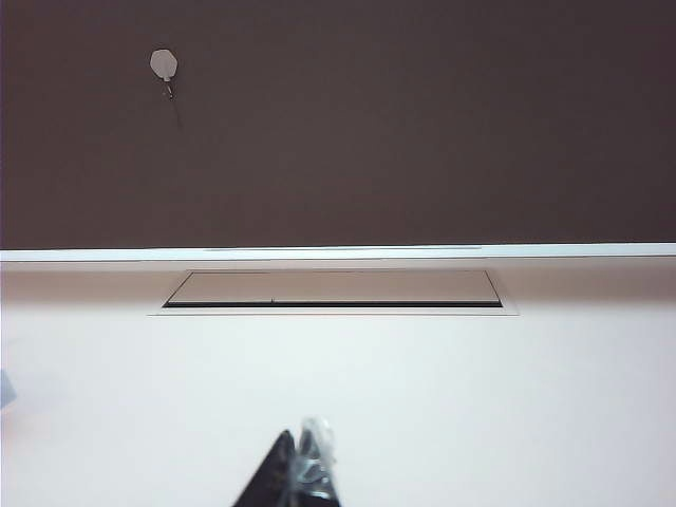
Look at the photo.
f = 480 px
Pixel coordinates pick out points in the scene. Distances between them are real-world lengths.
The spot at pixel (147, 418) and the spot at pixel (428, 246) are 38.8 cm apart.
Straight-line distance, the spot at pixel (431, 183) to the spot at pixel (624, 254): 26.7 cm.
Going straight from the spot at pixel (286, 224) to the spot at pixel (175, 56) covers 23.2 cm.
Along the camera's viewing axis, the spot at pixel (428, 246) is 62.4 cm out.
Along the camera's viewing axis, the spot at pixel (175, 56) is 55.0 cm out.
